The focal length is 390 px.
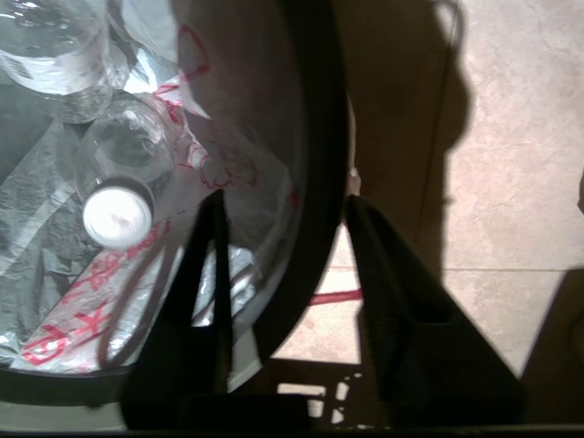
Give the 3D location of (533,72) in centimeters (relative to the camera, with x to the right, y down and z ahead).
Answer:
(22.5, -13.7, 38.6)

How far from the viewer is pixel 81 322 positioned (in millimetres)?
185

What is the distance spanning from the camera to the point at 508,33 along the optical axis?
14.57 inches

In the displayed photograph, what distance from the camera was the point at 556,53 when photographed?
0.379 metres

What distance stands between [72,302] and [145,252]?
44mm

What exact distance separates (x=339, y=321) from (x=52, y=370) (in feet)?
1.296

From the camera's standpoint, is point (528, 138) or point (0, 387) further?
point (528, 138)

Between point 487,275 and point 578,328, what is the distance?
14.5cm

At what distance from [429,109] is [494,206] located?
0.137 metres

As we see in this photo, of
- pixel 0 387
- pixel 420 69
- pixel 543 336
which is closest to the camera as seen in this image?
pixel 0 387

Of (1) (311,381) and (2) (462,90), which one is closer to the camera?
(2) (462,90)

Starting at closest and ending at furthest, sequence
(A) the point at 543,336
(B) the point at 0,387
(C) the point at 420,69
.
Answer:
(B) the point at 0,387 < (C) the point at 420,69 < (A) the point at 543,336

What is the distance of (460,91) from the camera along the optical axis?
0.393 metres

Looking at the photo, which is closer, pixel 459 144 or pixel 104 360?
pixel 104 360

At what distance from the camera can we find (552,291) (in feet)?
1.643

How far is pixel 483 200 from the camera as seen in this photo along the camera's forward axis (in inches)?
17.60

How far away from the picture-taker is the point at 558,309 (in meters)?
0.513

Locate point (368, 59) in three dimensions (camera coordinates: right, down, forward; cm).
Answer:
(7.0, -15.1, 37.7)

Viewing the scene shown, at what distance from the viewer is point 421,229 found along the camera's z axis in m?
0.463

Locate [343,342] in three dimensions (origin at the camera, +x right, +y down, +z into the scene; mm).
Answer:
(68, 169, 540)

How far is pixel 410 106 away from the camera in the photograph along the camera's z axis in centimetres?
39.9

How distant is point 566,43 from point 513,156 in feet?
0.354

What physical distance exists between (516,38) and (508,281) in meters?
0.276
